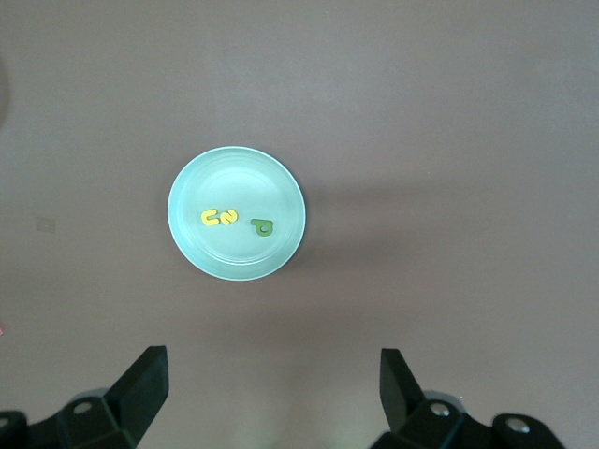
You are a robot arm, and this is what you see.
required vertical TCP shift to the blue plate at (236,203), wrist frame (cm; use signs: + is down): -4.9
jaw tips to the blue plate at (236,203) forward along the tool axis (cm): 38.4
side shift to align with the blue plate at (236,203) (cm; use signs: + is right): -8.3
